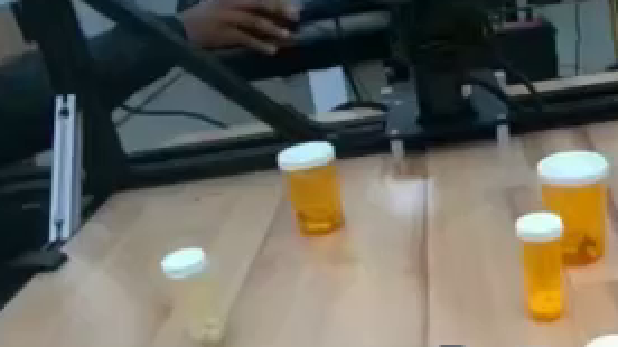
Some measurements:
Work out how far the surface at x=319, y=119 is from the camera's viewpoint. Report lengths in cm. It's 81.1 centimeters away.
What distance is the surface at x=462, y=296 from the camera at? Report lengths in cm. 45.9 centimeters from the camera.
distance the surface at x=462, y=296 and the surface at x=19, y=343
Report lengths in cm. Best guess: 30.8 centimeters.
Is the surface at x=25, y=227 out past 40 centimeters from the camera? yes
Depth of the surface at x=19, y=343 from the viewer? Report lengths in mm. It's roughly 532 millimeters from the lens.
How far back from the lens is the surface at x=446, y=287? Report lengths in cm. Maybe 47.3 centimeters.
